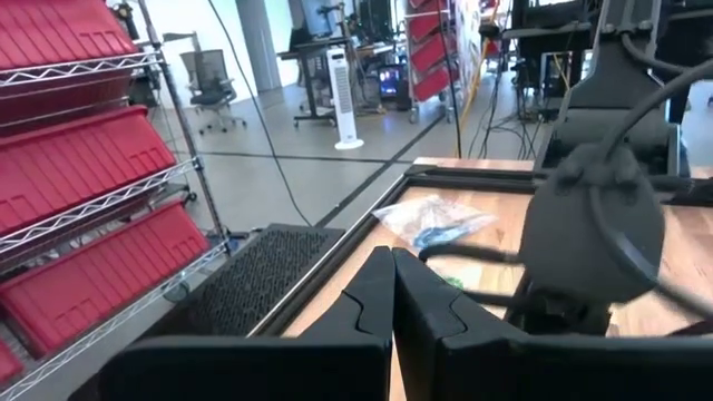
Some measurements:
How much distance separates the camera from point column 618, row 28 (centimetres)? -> 28.2 cm
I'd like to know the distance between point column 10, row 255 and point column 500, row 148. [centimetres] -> 277.8 cm
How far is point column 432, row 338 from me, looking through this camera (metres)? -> 0.063 m
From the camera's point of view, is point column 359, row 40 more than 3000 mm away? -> Yes
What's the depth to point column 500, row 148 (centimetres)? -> 277.9 cm
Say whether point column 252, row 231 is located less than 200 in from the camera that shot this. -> Yes
